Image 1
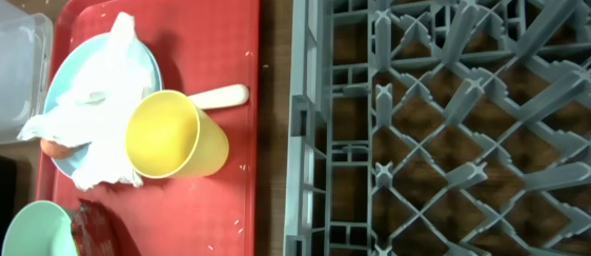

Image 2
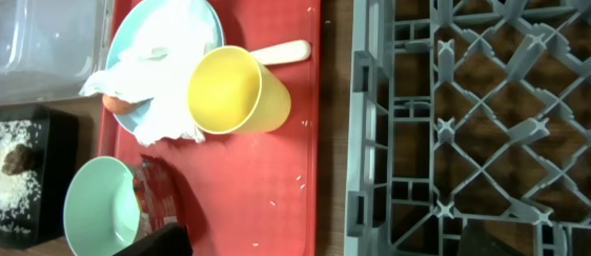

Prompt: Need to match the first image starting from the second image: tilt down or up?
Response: up

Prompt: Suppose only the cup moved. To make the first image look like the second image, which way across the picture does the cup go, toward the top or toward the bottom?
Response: toward the top

